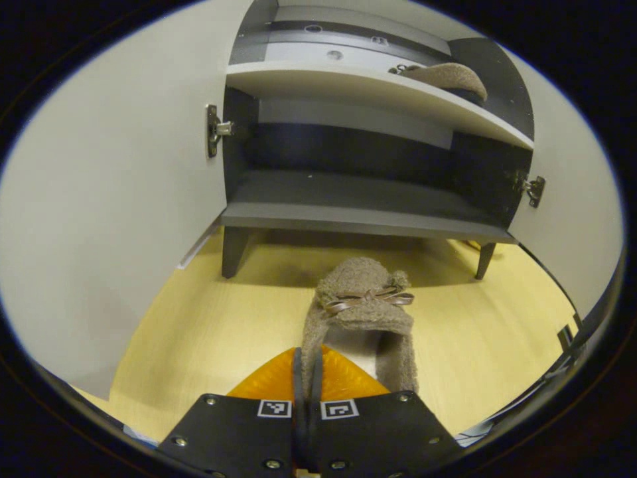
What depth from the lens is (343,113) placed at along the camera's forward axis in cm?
37.3

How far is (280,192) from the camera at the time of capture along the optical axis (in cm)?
29.3

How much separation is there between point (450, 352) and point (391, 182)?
360mm

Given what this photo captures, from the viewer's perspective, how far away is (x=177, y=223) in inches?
5.67

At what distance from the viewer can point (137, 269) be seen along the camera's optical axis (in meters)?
0.097

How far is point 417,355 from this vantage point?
204mm

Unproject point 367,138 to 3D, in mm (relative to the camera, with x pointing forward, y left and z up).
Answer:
(401, -108, 244)

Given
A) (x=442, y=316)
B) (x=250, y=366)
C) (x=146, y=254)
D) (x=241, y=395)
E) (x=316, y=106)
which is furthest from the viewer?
(x=316, y=106)

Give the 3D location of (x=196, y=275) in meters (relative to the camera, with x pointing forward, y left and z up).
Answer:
(0.311, 0.205, -0.071)

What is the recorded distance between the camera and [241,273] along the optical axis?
0.324 metres

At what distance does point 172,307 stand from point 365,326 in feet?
0.903

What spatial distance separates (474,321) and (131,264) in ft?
1.386

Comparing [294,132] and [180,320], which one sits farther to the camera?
[294,132]

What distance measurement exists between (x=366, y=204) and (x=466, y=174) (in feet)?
1.064

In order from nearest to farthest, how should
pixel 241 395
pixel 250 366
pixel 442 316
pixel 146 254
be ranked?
pixel 241 395
pixel 146 254
pixel 250 366
pixel 442 316

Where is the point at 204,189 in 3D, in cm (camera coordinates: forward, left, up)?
(18.3, 11.2, 5.7)

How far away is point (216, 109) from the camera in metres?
0.160

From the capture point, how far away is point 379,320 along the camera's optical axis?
143 mm

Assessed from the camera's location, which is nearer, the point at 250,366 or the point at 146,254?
the point at 146,254

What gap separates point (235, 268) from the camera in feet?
0.997

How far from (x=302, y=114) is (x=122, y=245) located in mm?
423

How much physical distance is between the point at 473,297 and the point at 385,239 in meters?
0.229

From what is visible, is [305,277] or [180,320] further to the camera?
[305,277]
